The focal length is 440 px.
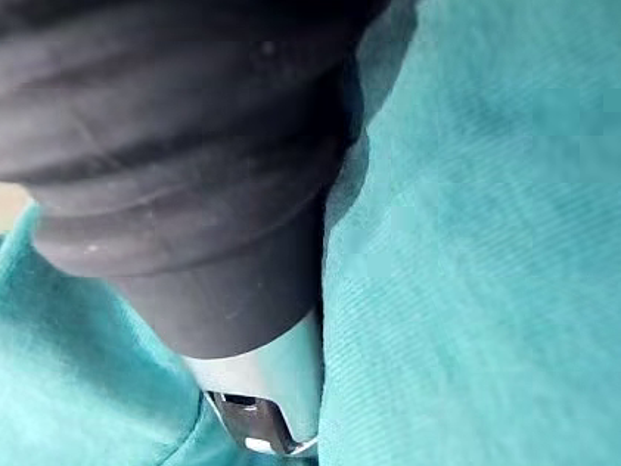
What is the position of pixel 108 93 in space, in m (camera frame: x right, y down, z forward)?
(-0.027, -0.019, 0.063)

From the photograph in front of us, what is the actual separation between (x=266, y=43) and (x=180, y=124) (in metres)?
0.017

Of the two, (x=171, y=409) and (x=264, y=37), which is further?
(x=171, y=409)

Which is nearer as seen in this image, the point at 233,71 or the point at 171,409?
the point at 233,71

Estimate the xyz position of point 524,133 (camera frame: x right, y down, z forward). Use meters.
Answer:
(0.030, -0.014, 0.062)

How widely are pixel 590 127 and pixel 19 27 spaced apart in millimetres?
71

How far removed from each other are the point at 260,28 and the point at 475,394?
57 millimetres

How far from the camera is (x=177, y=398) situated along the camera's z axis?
8.7 cm

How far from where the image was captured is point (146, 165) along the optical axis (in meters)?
0.073

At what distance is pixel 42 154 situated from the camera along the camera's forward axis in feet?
0.233

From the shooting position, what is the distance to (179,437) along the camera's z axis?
0.086 m

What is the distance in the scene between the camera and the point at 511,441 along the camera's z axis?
5.8 cm

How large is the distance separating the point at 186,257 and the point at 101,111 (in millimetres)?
26

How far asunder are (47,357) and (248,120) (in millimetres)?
62

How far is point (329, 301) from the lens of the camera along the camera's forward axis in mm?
71

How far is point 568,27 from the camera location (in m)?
0.057

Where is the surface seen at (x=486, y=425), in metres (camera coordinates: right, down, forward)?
(0.024, 0.026, 0.058)

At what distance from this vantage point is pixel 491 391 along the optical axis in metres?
0.055

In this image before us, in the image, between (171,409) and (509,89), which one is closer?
(509,89)

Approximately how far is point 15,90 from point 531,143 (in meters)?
0.070

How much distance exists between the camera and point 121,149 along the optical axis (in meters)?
0.070
